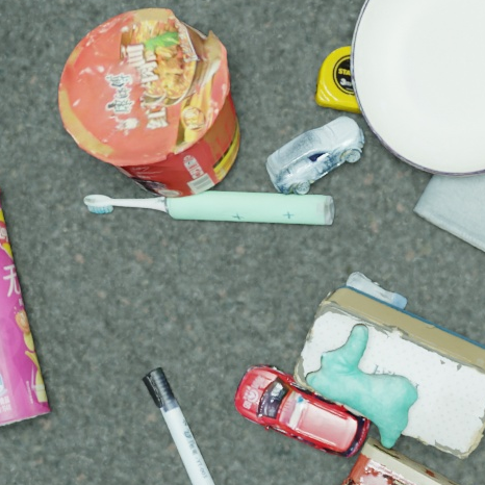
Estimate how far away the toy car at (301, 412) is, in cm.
82.8
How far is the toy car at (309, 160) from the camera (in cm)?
82.8
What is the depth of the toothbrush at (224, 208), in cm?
84.5
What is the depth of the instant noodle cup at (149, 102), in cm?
79.6
